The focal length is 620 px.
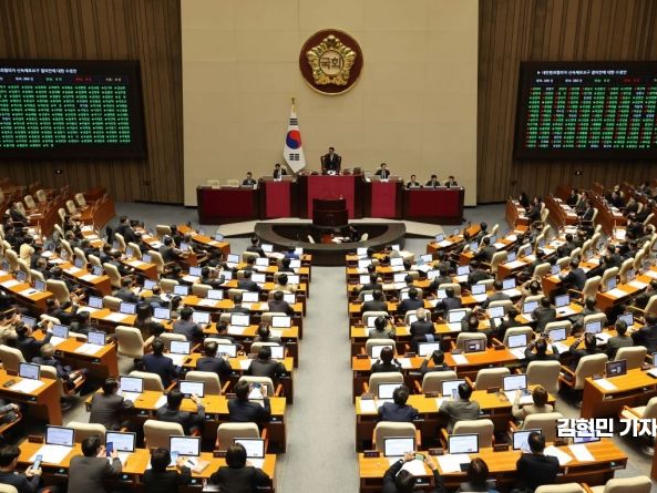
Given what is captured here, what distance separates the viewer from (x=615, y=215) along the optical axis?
16893mm

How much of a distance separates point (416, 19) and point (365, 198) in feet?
19.8

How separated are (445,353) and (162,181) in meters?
15.2

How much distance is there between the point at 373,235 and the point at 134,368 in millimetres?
9752

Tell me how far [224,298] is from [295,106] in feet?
33.5

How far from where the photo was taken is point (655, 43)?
20.0m

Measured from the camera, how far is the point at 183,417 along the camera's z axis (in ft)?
22.9

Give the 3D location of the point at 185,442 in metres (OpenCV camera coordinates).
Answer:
(-1.47, 2.03, 6.43)

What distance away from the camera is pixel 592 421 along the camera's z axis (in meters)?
7.69

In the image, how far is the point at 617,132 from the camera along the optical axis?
66.2ft

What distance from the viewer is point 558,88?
1990 centimetres

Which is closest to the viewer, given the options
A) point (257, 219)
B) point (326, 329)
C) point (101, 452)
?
point (101, 452)

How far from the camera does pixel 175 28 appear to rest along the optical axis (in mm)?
20243

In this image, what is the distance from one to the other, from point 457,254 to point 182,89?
1112 cm

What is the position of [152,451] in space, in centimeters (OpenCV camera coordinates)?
(-175, 204, 619)

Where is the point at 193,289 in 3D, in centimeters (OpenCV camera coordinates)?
(-256, 82, 1178)

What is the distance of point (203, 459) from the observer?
6351mm

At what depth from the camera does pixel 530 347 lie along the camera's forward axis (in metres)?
8.63

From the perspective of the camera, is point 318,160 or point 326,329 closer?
point 326,329

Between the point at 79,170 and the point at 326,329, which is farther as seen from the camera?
the point at 79,170

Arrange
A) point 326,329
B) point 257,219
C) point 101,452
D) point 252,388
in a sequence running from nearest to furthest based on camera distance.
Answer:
point 101,452
point 252,388
point 326,329
point 257,219

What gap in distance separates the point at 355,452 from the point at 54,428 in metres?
3.53

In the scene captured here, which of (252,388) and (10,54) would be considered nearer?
(252,388)
